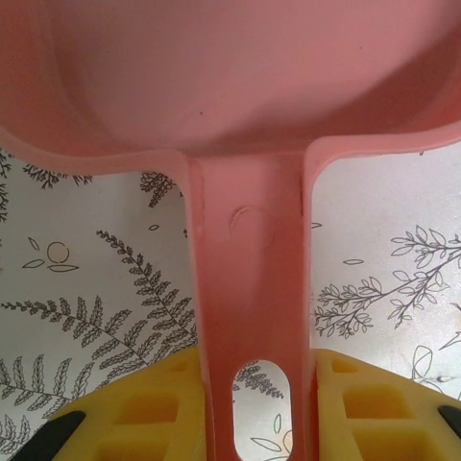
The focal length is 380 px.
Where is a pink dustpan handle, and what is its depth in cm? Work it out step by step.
Location: (247, 206)
Endpoints: (196, 310), (308, 306)
Span in pixels = √((308 − 196)² + (310 − 306)²) = 112 px
Actual span ≈ 2.3 cm
Distance = focal length × actual span ÷ span in pixels = 380 × 2.3 ÷ 112 = 7.8 cm
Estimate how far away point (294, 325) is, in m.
0.08
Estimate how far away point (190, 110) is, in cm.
10.7
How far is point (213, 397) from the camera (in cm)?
7.8
